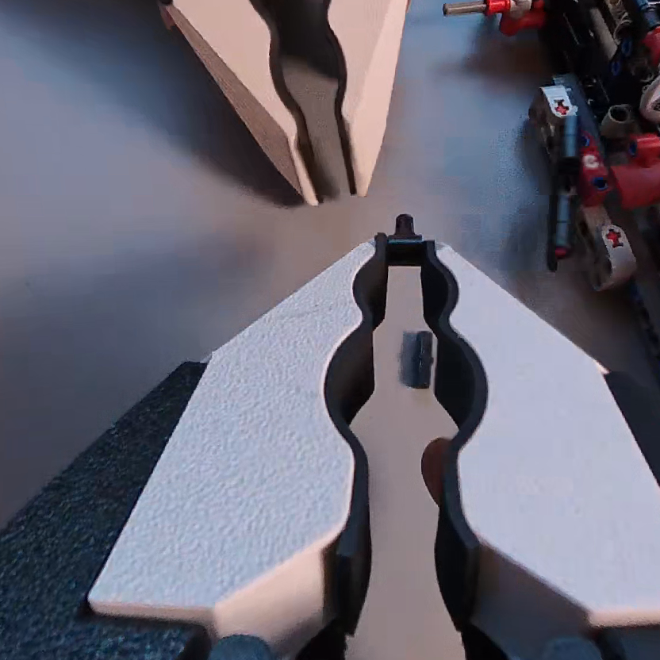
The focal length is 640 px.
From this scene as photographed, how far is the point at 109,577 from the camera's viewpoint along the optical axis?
0.071m

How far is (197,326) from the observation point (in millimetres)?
188

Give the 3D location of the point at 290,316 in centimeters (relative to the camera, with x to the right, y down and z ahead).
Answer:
(-0.5, -0.3, 10.8)

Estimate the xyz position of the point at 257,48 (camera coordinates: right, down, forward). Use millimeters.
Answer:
(-16, -74, 168)

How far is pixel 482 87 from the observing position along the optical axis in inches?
8.65

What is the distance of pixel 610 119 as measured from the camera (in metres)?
0.190

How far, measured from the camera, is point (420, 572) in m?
0.161

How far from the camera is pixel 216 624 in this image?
0.066 metres

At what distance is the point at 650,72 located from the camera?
18.5 centimetres

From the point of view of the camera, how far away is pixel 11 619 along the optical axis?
0.224ft
